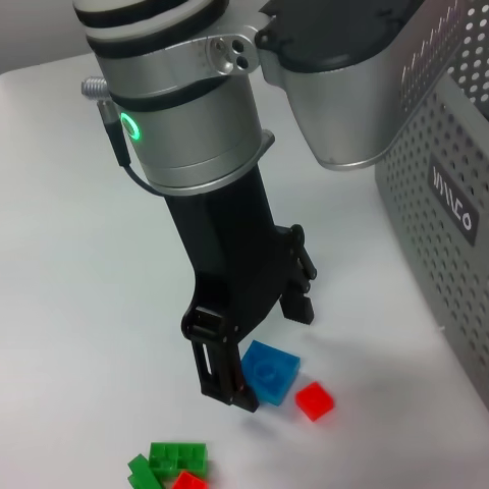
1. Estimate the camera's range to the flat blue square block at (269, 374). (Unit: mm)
approx. 369 mm
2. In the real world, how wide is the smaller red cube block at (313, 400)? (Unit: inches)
approx. 0.7 in
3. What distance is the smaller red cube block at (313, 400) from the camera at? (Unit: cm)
approx. 35.3 cm
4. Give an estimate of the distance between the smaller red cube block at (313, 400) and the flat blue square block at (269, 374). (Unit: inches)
approx. 1.2 in
